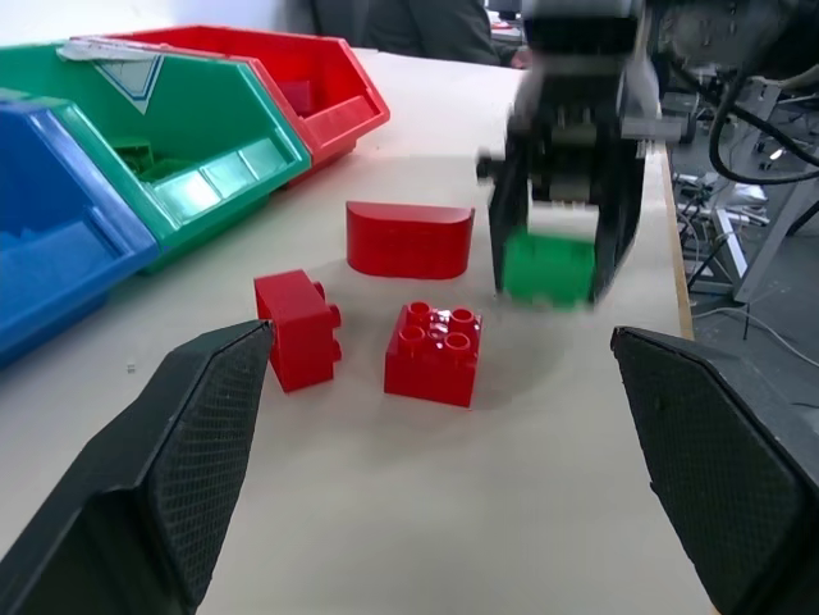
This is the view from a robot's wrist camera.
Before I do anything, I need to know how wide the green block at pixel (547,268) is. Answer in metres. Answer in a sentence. The breadth of the green block at pixel (547,268) is about 0.034 metres.
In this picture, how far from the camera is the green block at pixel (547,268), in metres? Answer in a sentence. The z-distance from the camera to the green block at pixel (547,268) is 0.201 metres.
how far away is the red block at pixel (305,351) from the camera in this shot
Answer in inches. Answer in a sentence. The camera is separated from the red block at pixel (305,351) by 7.0 inches.
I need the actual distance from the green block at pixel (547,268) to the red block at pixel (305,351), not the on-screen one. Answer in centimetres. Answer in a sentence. The 3D distance between the green block at pixel (547,268) and the red block at pixel (305,351) comes to 9.9 centimetres.
